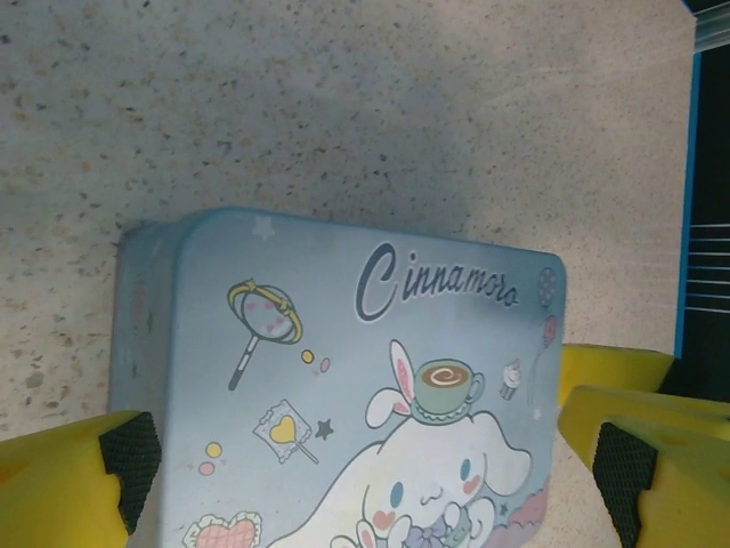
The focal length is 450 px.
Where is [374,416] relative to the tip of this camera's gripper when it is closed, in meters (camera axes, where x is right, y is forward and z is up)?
(0.002, 0.037, -0.008)

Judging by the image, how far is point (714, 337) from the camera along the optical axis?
57.6 cm

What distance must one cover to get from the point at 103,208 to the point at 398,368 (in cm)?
11.1

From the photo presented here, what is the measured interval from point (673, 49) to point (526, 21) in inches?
12.36

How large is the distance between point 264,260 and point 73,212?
82 millimetres

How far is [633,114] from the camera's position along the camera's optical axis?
1.423 ft

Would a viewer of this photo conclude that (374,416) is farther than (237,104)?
No

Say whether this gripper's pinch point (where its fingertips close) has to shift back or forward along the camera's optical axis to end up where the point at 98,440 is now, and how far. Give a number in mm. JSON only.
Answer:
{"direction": "back", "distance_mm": 17}

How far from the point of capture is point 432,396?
0.15 meters

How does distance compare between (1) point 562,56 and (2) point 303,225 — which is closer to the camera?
(2) point 303,225

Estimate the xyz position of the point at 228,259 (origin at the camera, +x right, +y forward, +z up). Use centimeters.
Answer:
(-3.0, 9.9, 0.3)

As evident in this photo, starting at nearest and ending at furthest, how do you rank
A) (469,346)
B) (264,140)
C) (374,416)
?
(374,416)
(469,346)
(264,140)

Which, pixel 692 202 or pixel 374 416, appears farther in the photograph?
pixel 692 202

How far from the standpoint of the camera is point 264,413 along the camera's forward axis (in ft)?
0.35

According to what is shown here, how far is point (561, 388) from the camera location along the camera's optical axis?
21.4 centimetres

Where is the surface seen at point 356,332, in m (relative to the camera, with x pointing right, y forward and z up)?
(-0.002, 0.124, -0.017)

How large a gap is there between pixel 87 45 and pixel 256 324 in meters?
0.12

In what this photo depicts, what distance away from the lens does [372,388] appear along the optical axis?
0.13m

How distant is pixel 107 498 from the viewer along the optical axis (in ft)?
0.26

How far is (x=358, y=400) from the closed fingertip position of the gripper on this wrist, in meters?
0.03

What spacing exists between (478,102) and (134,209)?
0.693 ft

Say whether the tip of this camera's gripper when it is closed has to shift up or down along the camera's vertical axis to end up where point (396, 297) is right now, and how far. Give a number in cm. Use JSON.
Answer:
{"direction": "up", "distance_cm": 2.7}

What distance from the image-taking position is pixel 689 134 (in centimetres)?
57.4

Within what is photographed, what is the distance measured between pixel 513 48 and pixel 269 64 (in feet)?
0.63

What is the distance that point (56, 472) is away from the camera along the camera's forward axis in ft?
0.22

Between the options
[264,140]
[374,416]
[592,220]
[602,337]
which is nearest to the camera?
[374,416]

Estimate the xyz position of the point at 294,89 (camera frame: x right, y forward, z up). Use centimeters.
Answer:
(-3.0, 19.3, 8.0)
